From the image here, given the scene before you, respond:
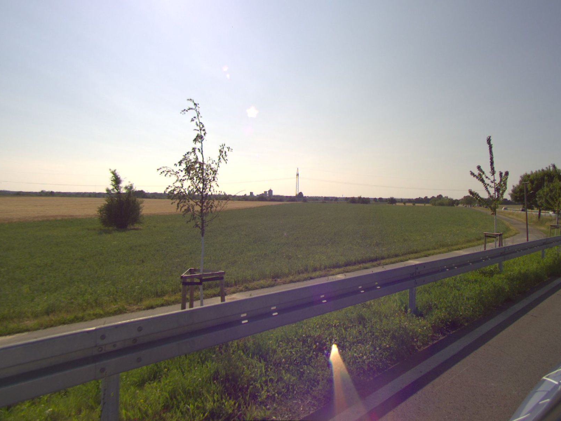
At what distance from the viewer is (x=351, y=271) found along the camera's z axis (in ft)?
64.0

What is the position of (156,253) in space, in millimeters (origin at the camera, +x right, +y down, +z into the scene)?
(-7943, 2656, 22258)

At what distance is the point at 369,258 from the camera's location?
896 inches

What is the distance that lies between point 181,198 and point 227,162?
47.3 inches

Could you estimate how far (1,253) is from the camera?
67.7 feet

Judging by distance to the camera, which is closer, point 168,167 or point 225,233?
point 168,167

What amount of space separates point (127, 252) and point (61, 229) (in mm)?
19036

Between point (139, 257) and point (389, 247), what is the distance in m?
18.2

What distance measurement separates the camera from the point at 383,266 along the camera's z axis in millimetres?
21075

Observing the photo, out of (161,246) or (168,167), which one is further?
(161,246)

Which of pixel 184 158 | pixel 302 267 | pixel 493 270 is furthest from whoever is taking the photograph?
pixel 302 267

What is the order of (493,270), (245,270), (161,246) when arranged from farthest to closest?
(161,246) → (245,270) → (493,270)

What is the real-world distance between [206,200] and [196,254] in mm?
16904

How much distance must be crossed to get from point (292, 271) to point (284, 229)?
21.4 metres

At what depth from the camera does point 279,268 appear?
60.5ft

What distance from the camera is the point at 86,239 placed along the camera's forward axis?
28341mm

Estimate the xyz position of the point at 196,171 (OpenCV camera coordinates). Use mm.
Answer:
(-1412, -634, 5828)

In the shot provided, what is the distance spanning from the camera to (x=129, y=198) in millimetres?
39316

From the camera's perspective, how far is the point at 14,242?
25.0m

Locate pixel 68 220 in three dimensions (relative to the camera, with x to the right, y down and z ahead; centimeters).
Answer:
(-2731, 129, 4440)

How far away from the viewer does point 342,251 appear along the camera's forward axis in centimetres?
2458

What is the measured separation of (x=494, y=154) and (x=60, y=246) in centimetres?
2656
